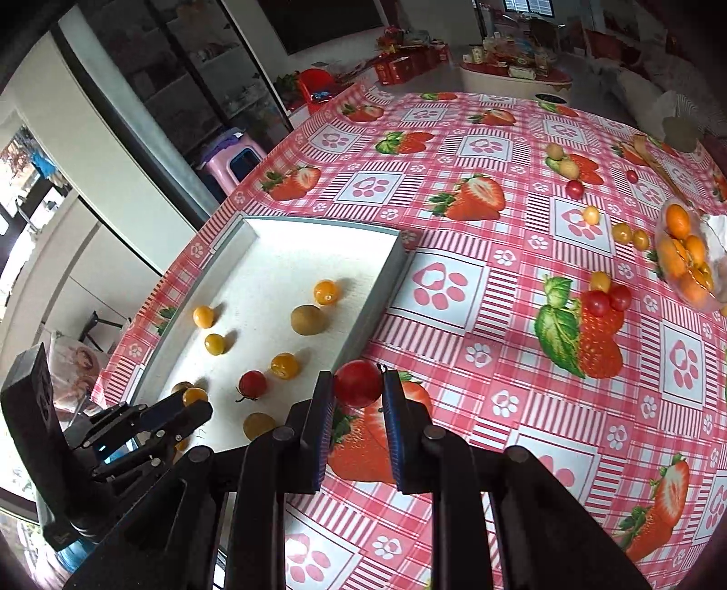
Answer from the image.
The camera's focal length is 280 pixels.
The range from the camera to pixel (126, 333) is 24 cm.
Pixel (506, 250) has a depth from the camera of 22 cm.
Pixel (383, 302) and the red cherry tomato at pixel (358, 382) differ in depth, and the closer of them is the red cherry tomato at pixel (358, 382).
Compared with pixel (249, 386), pixel (283, 243) is farther from the lens by 11 cm.
From the viewpoint of this photo, pixel (577, 229) is 20 cm away.
